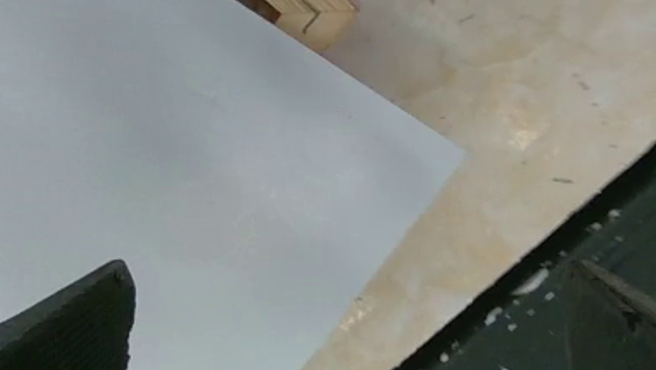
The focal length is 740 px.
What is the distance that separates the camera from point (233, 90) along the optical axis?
22.5 centimetres

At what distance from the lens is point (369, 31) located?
0.217m

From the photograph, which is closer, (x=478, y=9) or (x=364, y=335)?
(x=478, y=9)

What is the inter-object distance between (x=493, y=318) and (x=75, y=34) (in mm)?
165

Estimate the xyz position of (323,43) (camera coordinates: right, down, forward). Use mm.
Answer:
(-1, -38, 198)

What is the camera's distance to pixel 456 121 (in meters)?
0.228

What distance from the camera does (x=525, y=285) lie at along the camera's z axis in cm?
25.0

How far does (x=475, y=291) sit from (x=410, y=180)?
48 millimetres

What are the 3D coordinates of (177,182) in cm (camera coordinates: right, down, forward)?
(-4.8, -0.1, 23.9)

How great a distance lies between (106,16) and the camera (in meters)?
0.217

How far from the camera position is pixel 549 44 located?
0.711 ft

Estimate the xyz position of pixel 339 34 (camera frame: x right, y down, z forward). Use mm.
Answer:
(3, -40, 198)

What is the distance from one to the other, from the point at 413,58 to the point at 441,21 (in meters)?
0.014

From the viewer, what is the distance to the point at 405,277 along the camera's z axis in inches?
9.91

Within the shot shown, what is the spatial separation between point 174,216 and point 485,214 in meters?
0.102

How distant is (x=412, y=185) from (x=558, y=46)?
0.204 ft

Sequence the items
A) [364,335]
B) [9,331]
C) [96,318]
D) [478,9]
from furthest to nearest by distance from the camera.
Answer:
1. [364,335]
2. [478,9]
3. [96,318]
4. [9,331]

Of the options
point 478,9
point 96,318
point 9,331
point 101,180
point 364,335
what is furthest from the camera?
point 364,335

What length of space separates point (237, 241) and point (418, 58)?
0.086 m

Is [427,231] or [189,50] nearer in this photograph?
[189,50]

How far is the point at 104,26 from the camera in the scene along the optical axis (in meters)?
0.218

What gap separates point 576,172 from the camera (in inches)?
9.19
